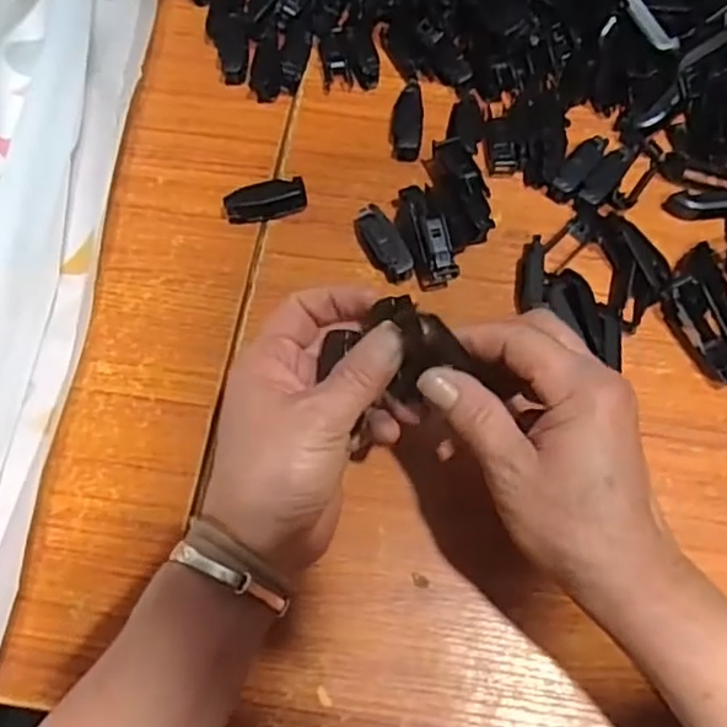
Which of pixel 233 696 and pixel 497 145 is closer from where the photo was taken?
pixel 233 696

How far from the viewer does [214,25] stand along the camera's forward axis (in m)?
0.490

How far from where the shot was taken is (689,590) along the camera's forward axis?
267 mm

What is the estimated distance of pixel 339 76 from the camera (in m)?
0.480

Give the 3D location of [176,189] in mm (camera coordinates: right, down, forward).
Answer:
(-117, -109, 457)

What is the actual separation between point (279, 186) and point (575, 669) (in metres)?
0.314

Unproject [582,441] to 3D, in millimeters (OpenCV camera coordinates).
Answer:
(83, 30, 273)

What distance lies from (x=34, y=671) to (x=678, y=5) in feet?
1.782

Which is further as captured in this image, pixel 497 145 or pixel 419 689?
pixel 497 145

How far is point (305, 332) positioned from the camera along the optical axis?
0.354 m

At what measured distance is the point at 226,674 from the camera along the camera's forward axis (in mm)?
302

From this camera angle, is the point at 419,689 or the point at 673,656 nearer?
the point at 673,656

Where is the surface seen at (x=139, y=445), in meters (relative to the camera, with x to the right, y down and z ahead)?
(-0.121, 0.044, 0.398)

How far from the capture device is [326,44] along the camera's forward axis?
486 millimetres

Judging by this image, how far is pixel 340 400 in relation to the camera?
1.046ft

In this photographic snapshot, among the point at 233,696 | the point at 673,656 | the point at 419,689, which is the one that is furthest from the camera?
the point at 419,689

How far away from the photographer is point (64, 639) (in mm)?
360

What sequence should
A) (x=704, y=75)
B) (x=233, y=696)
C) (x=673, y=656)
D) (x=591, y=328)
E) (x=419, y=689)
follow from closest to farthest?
(x=673, y=656) → (x=233, y=696) → (x=419, y=689) → (x=591, y=328) → (x=704, y=75)

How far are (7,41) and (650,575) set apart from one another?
1.613 ft

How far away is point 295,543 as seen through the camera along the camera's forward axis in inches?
12.29

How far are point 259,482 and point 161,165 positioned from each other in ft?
0.826

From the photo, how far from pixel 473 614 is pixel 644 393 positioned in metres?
0.156

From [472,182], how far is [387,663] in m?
0.266
